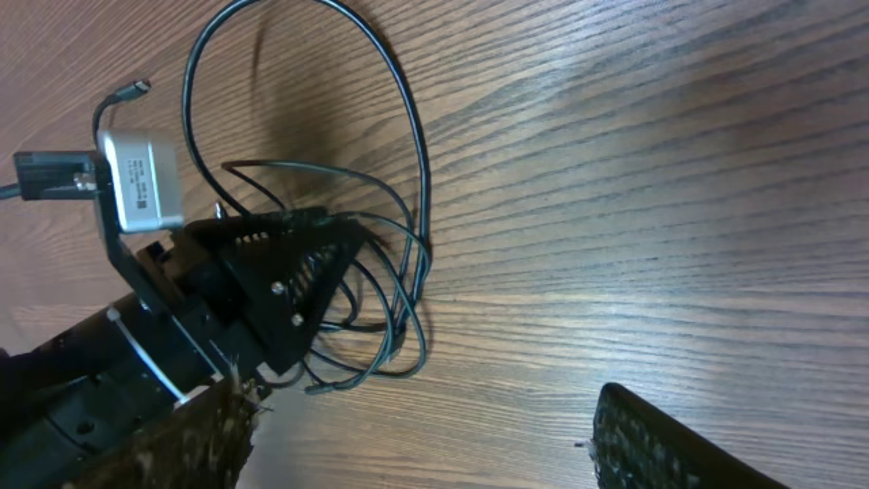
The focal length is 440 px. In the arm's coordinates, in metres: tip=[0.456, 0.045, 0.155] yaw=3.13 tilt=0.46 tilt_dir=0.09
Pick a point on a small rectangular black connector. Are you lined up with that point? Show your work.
Small rectangular black connector: at (56, 171)
Where the gripper would land: (572, 182)
Error right in the image ≈ -0.168 m
Error up in the image ≈ 0.022 m
Image right, in the arm's axes = (cos(yaw), sin(yaw)) = (cos(3.13), sin(3.13)) = (-1.000, 0.012)
Image up, in the arm's axes = (-sin(yaw), cos(yaw)) = (-0.012, -1.000)
Move = error right × image right + error up × image up = -0.168 × (-1.000, 0.012) + 0.022 × (-0.012, -1.000) = (0.168, -0.024) m
Goal = tip + move = (0.456, 0.045) + (0.168, -0.024) = (0.624, 0.021) m
Length of the move = √(0.168² + (-0.024)²) = 0.170 m
Lined up (within 0.02 m)? 0.170 ≥ 0.02, so no
